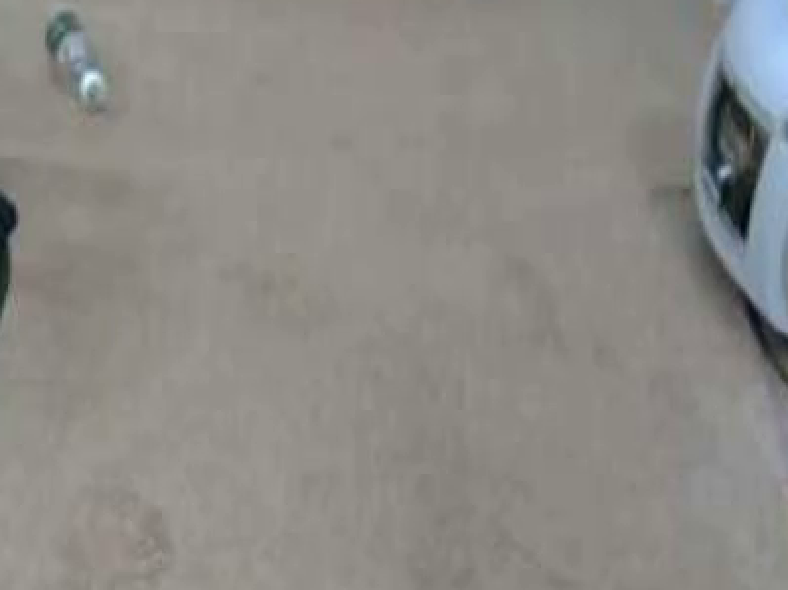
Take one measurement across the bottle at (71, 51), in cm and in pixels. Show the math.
Physical size ~ 14.8 cm
Edge pixels: (55, 12), (97, 112)
Size in the image = sqrt((97 - 55)**2 + (112 - 12)**2) = 108 px
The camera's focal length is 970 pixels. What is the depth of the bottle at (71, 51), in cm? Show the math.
Depth = focal length * physical size / size in the image = 970 * 14.8 / 108 = 132.9 cm
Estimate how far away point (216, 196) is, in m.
1.144
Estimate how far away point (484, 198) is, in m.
1.192
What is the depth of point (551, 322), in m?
1.001
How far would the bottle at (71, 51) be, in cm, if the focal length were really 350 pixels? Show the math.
Depth = focal length * physical size / size in the image = 350 * 14.8 / 108 = 48.0 cm
